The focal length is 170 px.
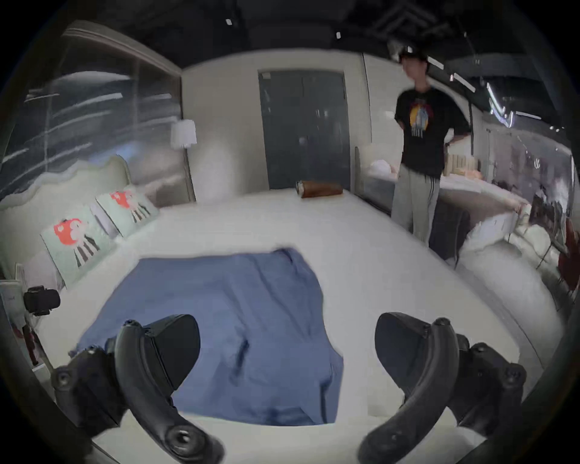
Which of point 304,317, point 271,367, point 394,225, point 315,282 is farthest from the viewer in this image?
point 394,225

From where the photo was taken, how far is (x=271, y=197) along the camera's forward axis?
45.60 inches

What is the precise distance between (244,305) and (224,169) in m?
2.793

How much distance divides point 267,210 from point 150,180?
1801mm

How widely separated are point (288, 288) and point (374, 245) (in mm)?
315

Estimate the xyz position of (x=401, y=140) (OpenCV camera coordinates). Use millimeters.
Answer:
(2170, -1785, 2562)

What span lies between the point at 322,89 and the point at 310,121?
641 mm

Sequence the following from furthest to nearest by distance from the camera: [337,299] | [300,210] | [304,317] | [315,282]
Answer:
[300,210] > [315,282] > [337,299] > [304,317]

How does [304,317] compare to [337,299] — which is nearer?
[304,317]

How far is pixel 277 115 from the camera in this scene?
235.5 cm

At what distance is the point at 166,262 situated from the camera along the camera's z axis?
1.610 ft

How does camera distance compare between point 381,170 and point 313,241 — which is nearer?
point 313,241

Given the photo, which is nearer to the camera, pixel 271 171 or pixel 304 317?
pixel 304 317

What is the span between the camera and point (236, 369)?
0.202 metres

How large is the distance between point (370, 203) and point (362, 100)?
6.167 feet

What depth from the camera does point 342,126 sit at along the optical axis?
2480mm

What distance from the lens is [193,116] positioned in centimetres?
218.4

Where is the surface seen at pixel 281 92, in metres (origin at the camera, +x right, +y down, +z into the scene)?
(-0.135, -2.264, 2.178)

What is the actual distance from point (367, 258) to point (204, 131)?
3055 millimetres

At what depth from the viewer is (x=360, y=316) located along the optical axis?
284 mm

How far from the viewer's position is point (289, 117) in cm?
238.5

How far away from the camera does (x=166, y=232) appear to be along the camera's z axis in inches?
29.68

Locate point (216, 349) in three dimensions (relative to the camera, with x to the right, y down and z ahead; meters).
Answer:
(-0.125, 0.197, 0.231)
